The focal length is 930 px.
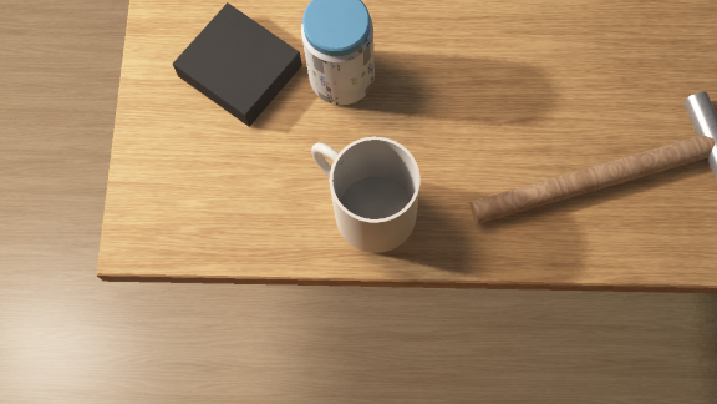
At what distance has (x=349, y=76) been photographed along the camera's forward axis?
94.1 centimetres

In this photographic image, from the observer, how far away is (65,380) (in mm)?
1849

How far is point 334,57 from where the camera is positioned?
0.905m

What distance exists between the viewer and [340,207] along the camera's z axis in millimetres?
861

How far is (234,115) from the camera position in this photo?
3.293 feet

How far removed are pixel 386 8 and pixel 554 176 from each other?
0.877 ft

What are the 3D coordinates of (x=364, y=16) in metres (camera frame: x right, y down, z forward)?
(0.006, -0.178, 0.899)

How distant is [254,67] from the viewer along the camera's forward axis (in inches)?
39.00

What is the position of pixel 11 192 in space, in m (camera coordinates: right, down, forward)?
(-0.719, -0.020, 1.972)

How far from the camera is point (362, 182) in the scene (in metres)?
0.979

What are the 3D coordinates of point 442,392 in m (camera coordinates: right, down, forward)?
(0.164, 0.370, 1.821)

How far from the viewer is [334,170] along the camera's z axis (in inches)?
34.42

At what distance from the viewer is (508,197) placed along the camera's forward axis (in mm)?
947
